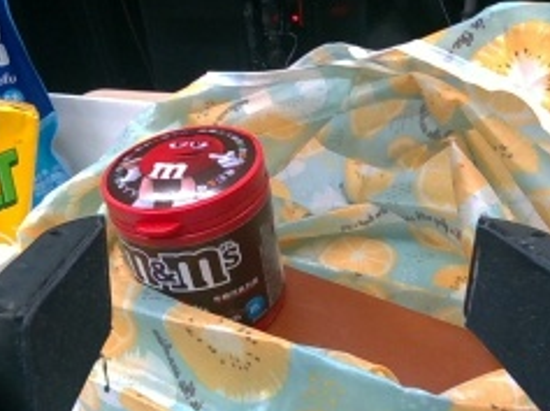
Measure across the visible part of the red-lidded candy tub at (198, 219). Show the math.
True span ≈ 5.8 cm
Edges: (119, 240), (273, 218)
Span in pixels = √((273 - 119)² + (240 - 218)²) = 156 px
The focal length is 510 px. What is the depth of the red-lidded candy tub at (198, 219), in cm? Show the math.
Depth = focal length × true span / span in pixels = 510 × 5.8 / 156 = 19.0 cm
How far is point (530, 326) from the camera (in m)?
0.082
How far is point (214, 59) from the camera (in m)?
1.641
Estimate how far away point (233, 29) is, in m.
1.586
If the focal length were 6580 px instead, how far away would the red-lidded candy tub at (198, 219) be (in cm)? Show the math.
Depth = focal length × true span / span in pixels = 6580 × 5.8 / 156 = 244.6 cm
